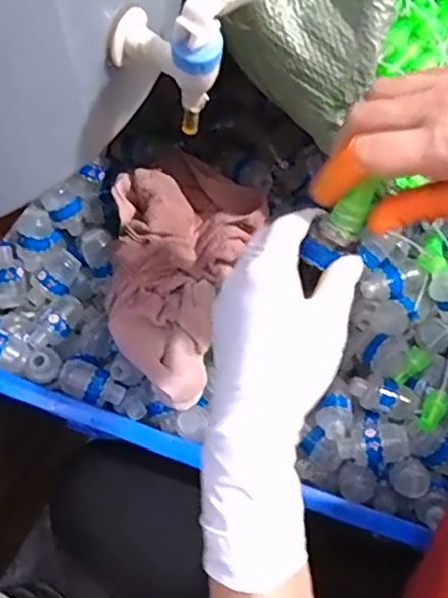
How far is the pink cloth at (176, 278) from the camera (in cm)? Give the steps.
Opposite edges: (205, 163), (131, 363)
True size: about 18.4 cm
Apparent size = sqrt((205 - 131)^2 + (363 - 163)^2) = 213 px
Focal length: about 600 px
Distance = focal length * true size / apparent size = 600 * 18.4 / 213 = 51.8 cm
